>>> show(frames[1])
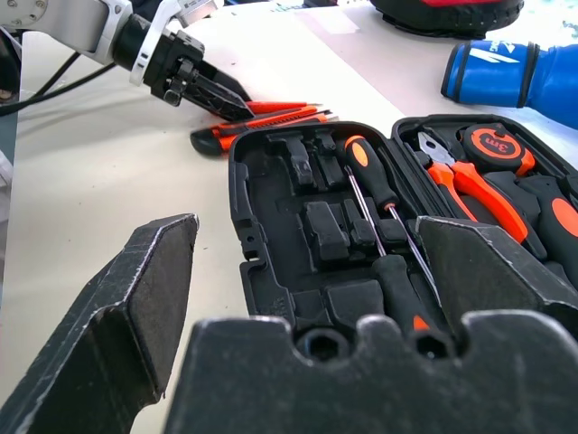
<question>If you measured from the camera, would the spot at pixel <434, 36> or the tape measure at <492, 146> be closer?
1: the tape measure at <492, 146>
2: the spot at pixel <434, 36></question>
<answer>1: the tape measure at <492, 146></answer>
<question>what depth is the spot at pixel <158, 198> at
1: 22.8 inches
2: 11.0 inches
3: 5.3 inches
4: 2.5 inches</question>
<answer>2: 11.0 inches</answer>
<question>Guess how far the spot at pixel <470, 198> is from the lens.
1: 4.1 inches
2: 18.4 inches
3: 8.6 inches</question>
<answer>3: 8.6 inches</answer>
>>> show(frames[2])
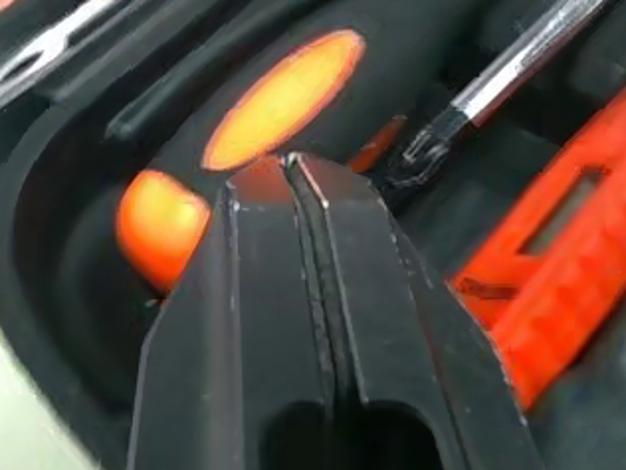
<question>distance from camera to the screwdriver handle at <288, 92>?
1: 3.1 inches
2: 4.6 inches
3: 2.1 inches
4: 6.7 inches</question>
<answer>2: 4.6 inches</answer>
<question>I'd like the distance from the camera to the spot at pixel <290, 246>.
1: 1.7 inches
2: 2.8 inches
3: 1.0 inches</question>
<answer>2: 2.8 inches</answer>
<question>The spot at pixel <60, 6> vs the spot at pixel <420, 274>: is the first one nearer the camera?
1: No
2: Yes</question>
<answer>1: No</answer>
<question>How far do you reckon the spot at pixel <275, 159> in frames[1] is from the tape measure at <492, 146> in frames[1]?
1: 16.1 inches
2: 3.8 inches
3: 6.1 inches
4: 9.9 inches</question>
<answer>3: 6.1 inches</answer>
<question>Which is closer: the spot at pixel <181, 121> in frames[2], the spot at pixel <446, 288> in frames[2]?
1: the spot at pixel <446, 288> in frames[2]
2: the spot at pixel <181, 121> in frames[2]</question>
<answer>1: the spot at pixel <446, 288> in frames[2]</answer>
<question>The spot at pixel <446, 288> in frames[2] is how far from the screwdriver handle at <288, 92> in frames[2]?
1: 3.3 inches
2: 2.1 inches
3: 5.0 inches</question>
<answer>2: 2.1 inches</answer>
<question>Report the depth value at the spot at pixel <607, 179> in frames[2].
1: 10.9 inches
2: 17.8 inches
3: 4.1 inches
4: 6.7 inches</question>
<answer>3: 4.1 inches</answer>
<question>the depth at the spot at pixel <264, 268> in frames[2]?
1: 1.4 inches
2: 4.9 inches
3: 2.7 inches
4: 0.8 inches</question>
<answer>3: 2.7 inches</answer>
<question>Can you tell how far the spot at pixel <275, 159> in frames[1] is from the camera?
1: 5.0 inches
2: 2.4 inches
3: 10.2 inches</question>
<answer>3: 10.2 inches</answer>
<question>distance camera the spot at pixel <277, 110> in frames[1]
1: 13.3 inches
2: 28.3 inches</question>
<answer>1: 13.3 inches</answer>
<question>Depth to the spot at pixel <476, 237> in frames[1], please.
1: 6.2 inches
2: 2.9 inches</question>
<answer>2: 2.9 inches</answer>
